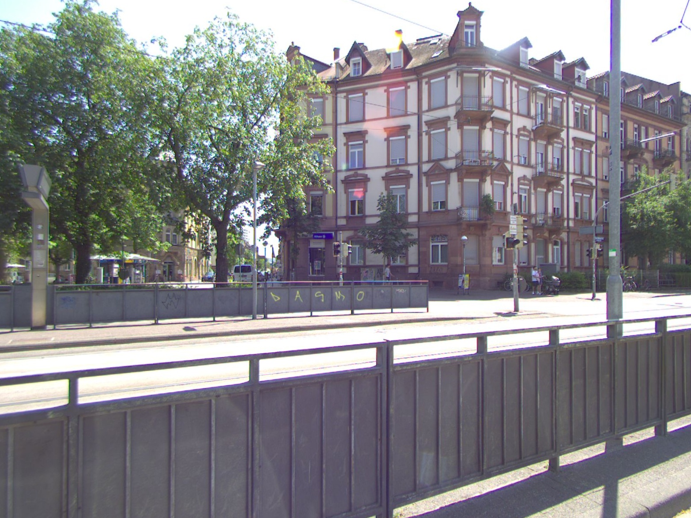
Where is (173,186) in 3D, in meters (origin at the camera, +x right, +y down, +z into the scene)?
(-7.36, -2.99, 18.50)

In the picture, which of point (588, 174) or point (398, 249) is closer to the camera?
point (398, 249)

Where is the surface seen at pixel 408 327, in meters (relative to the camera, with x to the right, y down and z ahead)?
(1.53, 1.61, 10.65)

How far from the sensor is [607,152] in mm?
3653

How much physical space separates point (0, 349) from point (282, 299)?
6.49 metres

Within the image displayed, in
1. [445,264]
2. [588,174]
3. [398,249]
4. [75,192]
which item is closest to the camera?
[75,192]

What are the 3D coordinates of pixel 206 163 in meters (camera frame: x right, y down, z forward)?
(-6.29, -4.17, 19.61)

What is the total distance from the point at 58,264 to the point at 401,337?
6613 centimetres

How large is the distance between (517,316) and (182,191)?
1470 centimetres

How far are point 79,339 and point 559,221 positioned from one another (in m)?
35.6

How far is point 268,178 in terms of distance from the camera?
63.4 feet

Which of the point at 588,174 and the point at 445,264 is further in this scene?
the point at 588,174

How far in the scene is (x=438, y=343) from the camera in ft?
28.1

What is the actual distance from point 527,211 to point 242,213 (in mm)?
22478

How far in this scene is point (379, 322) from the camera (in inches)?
453

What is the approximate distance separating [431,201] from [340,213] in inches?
281

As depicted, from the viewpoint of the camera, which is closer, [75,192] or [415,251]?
[75,192]

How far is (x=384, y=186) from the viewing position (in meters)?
33.4

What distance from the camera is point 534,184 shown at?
34033mm

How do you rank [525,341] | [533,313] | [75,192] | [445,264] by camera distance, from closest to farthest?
[525,341], [533,313], [75,192], [445,264]

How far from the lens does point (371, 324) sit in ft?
36.8

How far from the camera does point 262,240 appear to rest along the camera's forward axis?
106ft

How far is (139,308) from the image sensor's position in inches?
413
